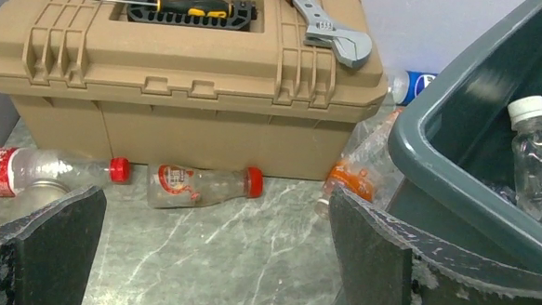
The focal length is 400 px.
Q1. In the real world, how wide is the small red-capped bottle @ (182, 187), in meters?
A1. 0.047m

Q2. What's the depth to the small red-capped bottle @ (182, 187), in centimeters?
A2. 49.5cm

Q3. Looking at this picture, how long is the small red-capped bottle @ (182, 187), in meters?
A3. 0.148m

